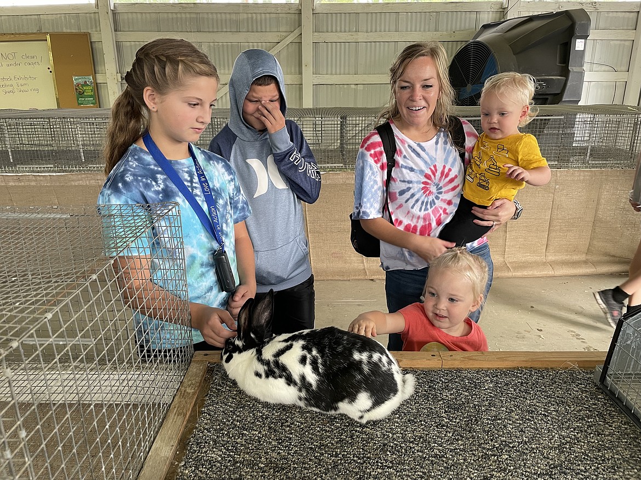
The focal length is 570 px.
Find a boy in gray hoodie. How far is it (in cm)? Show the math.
Position in the image: (272, 185)
Edge pixels: (251, 49), (295, 329)
Size in the image = sqrt((295 - 251)**2 + (329 - 49)**2) = 283 px
Physical size ~ 80.9 cm
Distance = focal length * physical size / size in the image = 570 * 80.9 / 283 = 162.9 cm
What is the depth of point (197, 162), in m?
1.300
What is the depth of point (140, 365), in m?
1.064
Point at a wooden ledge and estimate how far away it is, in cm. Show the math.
Position in the image: (481, 361)
Edge pixels: (192, 361), (602, 361)
Size in the image = 602 - 192 = 410 px
Physical size ~ 84.8 cm
Distance = focal length * physical size / size in the image = 570 * 84.8 / 410 = 117.9 cm
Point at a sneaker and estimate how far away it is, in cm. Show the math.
Position in the image: (609, 306)
Edge pixels: (601, 290), (616, 327)
Size in the image = sqrt((616 - 601)**2 + (327 - 290)**2) = 40 px
Physical size ~ 13.1 cm
Distance = focal length * physical size / size in the image = 570 * 13.1 / 40 = 186.7 cm
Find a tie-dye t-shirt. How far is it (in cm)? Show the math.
Position in the image: (195, 237)
Edge pixels: (172, 160), (197, 340)
Size in the image = sqrt((197 - 172)**2 + (340 - 160)**2) = 182 px
Physical size ~ 39.9 cm
Distance = focal length * physical size / size in the image = 570 * 39.9 / 182 = 125.0 cm
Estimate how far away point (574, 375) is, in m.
1.147
